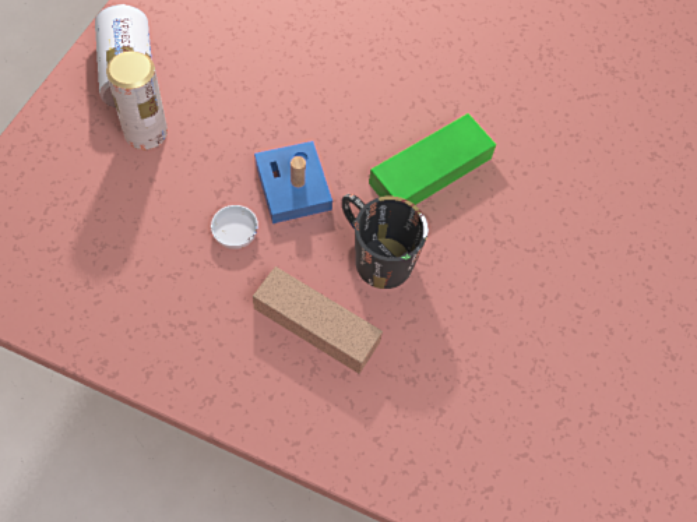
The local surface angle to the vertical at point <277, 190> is 90°.
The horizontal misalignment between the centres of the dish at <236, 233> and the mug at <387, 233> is 7.1 inches.
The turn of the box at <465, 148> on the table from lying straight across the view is 35°.
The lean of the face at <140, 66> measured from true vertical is 90°.
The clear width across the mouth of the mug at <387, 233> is 2.8 inches.
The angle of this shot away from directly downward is 26°.
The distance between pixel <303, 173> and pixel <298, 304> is 6.4 inches.
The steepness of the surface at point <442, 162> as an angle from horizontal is 0°.
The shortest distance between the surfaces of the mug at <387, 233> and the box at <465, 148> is 1.0 inches.
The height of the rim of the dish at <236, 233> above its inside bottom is 0.5 inches.
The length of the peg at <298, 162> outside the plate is 1.7 inches.
